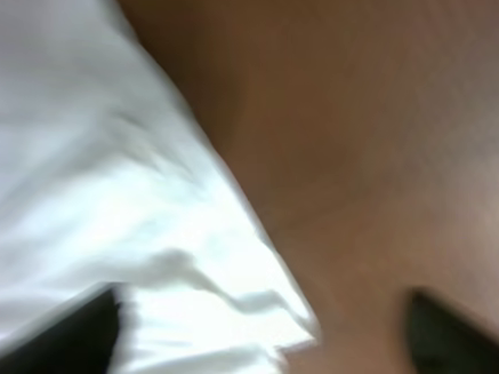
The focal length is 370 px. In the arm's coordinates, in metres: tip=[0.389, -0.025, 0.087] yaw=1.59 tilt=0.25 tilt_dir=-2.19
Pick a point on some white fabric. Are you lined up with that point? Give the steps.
White fabric: pixel (69, 195)
Spot straight below the gripper: (301, 187)
Error right in the image ≈ -0.131 m
Error up in the image ≈ -0.013 m
Image right, in the arm's axes = (cos(yaw), sin(yaw)) = (cos(1.59), sin(1.59)) = (-0.019, 1.000)
Image up, in the arm's axes = (-sin(yaw), cos(yaw)) = (-1.000, -0.019)
Move = error right × image right + error up × image up = -0.131 × (-0.019, 1.000) + (-0.013) × (-1.000, -0.019) = (0.015, -0.131) m
Goal = tip + move = (0.389, -0.025) + (0.015, -0.131) = (0.404, -0.156) m
Distance to move = √(0.015² + (-0.131)²) = 0.132 m
Lined up (within 0.02 m)? 0.132 ≥ 0.02, so no
